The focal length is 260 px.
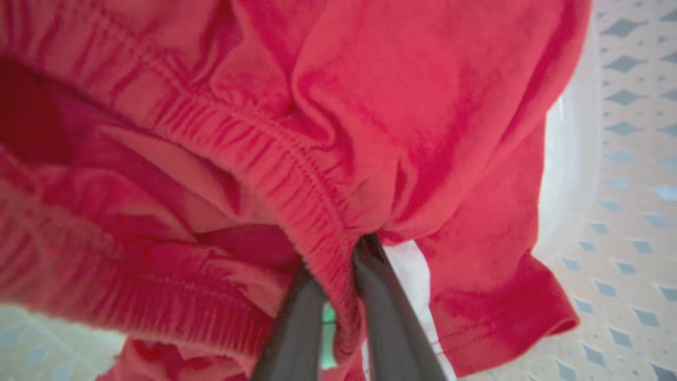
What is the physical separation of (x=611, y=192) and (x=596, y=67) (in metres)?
0.048

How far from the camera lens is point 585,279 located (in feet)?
0.337

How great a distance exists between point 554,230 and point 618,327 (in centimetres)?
4.4

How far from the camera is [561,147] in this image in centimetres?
11.1

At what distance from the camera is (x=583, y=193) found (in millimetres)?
107

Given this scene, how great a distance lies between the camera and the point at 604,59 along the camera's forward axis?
0.084 meters

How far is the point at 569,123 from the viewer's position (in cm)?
10.5

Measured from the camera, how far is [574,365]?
9.2 centimetres

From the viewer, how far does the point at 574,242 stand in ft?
0.358

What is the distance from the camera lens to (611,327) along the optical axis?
8.9cm

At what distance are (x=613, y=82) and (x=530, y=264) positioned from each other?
77 millimetres

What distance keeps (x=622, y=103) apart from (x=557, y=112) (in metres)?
0.022

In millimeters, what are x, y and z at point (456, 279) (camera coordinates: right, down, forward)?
(53, 35, 115)

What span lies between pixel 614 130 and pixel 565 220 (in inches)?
1.64

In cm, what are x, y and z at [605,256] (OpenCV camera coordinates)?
(10.7, 2.2, 9.9)

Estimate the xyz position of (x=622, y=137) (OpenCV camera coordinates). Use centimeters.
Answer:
(10.5, -2.4, 9.0)

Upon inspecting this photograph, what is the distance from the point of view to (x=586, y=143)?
0.102m
